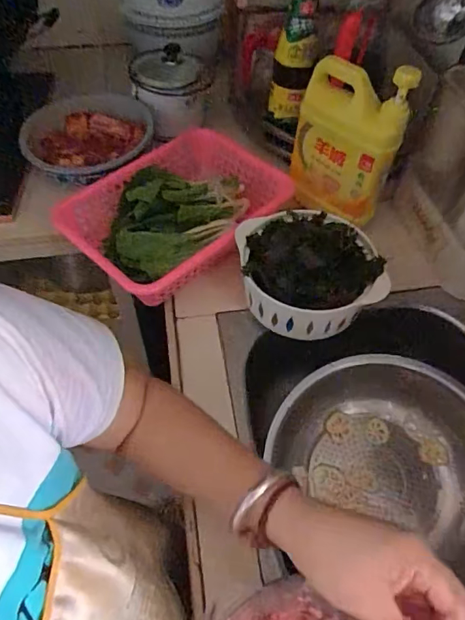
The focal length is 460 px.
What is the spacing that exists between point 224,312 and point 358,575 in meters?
0.397

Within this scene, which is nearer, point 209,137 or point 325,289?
point 325,289

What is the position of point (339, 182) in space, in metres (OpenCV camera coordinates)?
(0.157, -0.188, 0.677)

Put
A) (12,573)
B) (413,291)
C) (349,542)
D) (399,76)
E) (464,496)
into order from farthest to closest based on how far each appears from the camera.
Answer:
(413,291) > (464,496) > (399,76) > (349,542) > (12,573)

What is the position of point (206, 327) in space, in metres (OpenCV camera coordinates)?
(-0.037, 0.025, 0.637)

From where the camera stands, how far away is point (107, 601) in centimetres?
30.6

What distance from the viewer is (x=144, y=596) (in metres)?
0.337

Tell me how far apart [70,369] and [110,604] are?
160 mm

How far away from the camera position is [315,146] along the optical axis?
2.196 ft

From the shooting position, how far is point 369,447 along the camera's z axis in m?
0.663

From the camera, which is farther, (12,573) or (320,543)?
(320,543)

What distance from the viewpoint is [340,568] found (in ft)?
0.963

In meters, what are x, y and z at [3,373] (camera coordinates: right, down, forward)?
(-0.124, 0.035, 0.250)

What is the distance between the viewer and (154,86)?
0.794 metres

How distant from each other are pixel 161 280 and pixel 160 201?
151mm

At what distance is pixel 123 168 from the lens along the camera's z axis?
0.712m

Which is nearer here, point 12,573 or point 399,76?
point 12,573

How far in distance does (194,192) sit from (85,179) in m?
0.178

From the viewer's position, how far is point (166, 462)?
1.319 ft

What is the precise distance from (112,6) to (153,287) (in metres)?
0.644

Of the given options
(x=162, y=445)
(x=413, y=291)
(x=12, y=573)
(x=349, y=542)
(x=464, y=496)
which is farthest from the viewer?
(x=413, y=291)

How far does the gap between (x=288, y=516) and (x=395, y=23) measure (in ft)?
2.365

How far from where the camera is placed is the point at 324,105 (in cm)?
62.6
